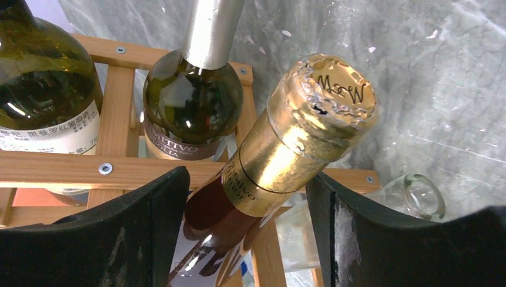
How far is the wine bottle @ 49,85 beyond where the jaws currently end, along the gripper axis?
Options: 7.9 cm | 3.7 cm | 16.8 cm
=> 3.7 cm
Compute the lateral displacement of the wine bottle @ 49,85 from the center of the fingertips.
Options: left by 11.4 cm | right by 11.4 cm
=> left by 11.4 cm
In a straight line, how far is the rack @ 30,170 from the fingertips?
Options: 12.6 cm | 18.0 cm
=> 12.6 cm
